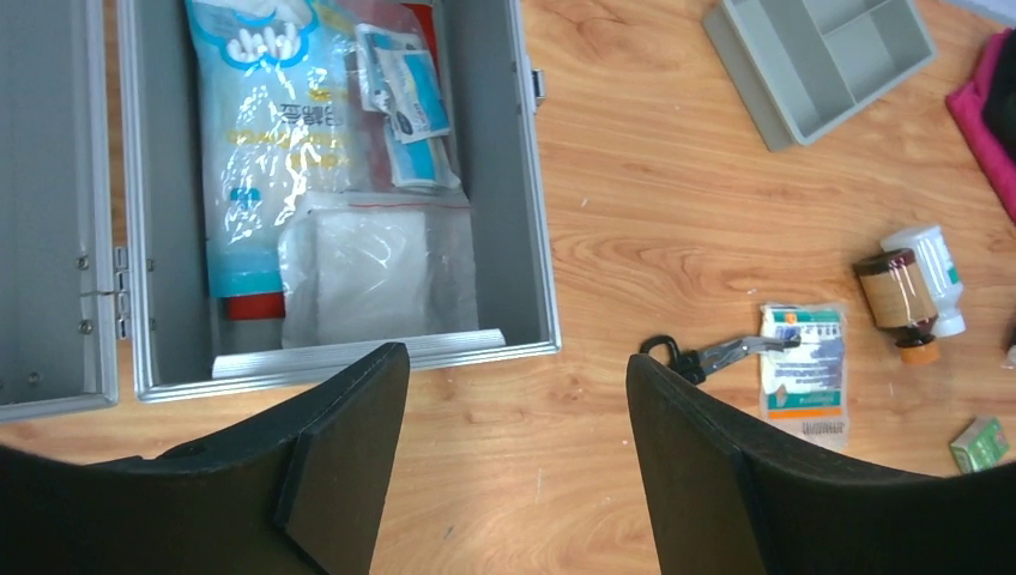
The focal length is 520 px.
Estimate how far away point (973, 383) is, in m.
0.514
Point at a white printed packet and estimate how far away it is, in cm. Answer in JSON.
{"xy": [802, 395], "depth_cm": 42.5}
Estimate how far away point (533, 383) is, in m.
0.347
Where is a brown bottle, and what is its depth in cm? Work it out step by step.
Position in the image: (905, 312)
Edge pixels: (881, 254), (924, 363)
Size in pixels = √((924 − 881)² + (363 − 254)²) = 117 px
Physical size ≈ 10.3 cm
Depth = focal length × physical size / size in pixels = 520 × 10.3 / 117 = 45.8 cm
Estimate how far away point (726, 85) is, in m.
0.445
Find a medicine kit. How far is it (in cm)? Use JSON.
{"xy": [96, 294], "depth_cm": 16.6}
